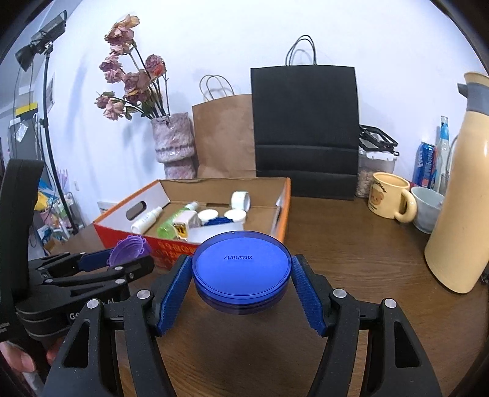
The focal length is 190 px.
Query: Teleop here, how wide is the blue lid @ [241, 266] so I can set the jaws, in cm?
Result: 6.1
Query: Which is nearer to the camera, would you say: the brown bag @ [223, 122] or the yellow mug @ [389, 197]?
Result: yellow mug
